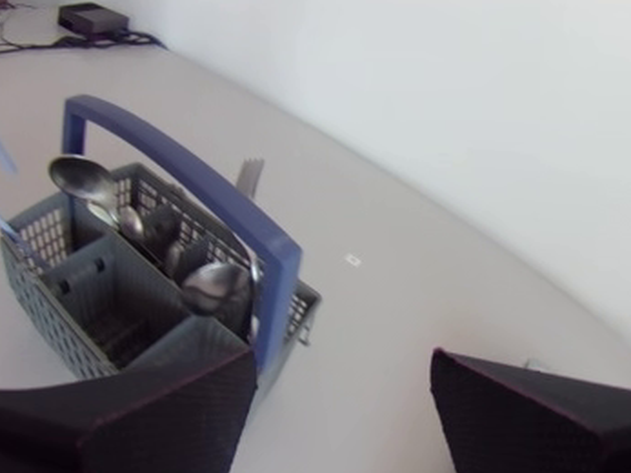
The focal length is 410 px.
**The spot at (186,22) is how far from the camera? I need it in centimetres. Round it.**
88 centimeters

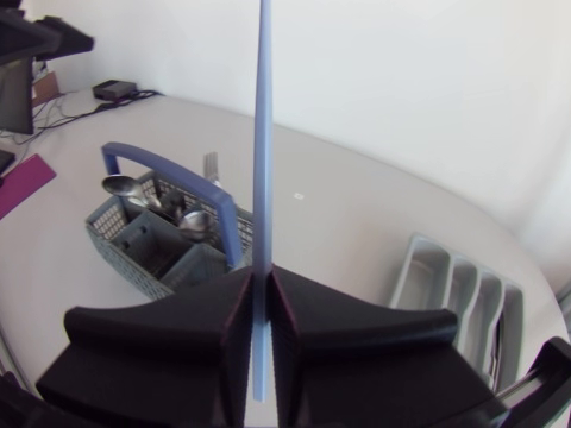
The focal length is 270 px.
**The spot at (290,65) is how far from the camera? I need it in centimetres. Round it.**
67 centimeters

